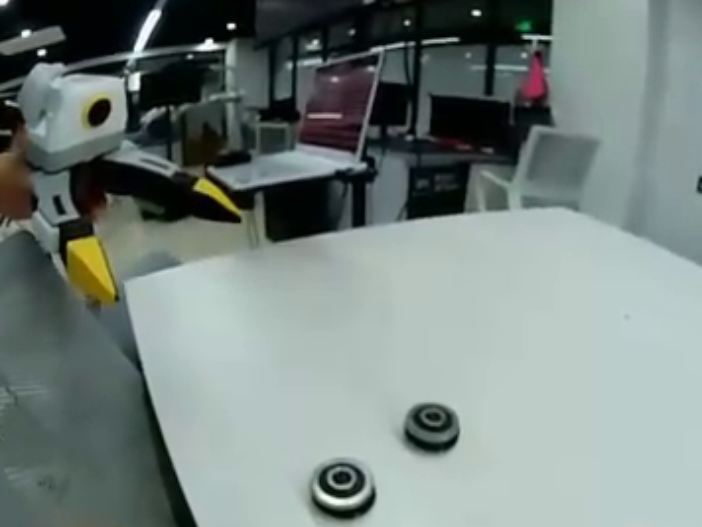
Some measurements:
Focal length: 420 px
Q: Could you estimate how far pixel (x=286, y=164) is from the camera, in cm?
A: about 87.1 cm
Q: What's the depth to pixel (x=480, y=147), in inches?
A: about 95.7 in
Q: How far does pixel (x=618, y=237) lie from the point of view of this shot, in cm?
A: about 93.1 cm
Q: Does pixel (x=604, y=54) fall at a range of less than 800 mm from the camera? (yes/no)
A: no
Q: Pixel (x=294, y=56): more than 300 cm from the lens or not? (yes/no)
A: yes
